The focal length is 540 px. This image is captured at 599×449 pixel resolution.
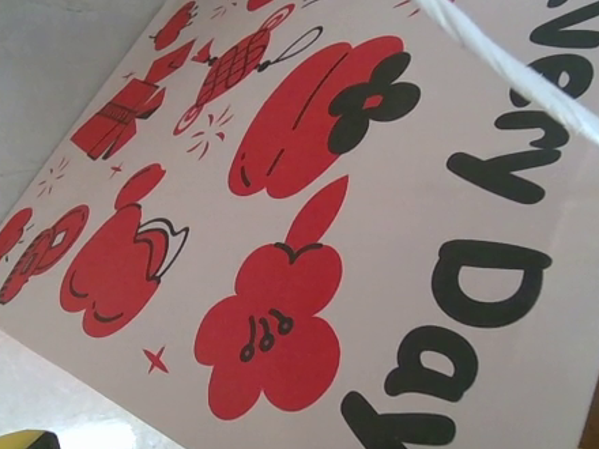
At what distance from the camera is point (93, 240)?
0.18 metres

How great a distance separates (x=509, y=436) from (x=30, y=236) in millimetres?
204

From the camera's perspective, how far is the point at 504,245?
89mm

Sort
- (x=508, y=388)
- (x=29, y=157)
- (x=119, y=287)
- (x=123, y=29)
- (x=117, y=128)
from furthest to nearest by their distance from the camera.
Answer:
(x=123, y=29)
(x=29, y=157)
(x=117, y=128)
(x=119, y=287)
(x=508, y=388)

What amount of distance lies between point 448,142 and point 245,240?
0.165ft

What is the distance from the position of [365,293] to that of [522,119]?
0.04m

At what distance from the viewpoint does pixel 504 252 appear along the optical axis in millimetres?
88

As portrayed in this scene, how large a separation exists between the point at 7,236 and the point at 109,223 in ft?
0.30

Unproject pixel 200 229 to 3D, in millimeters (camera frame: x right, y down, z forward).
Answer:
(-27, 1, 142)

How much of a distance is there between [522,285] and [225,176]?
0.09 metres

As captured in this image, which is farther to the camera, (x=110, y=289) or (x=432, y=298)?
(x=110, y=289)

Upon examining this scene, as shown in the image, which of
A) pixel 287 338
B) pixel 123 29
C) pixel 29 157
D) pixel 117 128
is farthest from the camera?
pixel 123 29

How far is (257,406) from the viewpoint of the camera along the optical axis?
0.10 m

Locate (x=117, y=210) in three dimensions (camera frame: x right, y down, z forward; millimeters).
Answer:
(-63, -5, 180)

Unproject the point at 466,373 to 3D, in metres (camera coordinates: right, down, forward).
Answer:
(0.024, 0.022, 0.080)

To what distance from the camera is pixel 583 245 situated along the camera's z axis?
83 mm

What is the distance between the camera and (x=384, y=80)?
13.5 centimetres

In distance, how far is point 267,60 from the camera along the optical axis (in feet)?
0.60

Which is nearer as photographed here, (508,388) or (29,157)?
(508,388)

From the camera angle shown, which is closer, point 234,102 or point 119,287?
point 119,287

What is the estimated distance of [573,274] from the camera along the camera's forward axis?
0.265 ft

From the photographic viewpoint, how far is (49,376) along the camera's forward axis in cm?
27.3

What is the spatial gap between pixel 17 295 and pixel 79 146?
0.09 meters
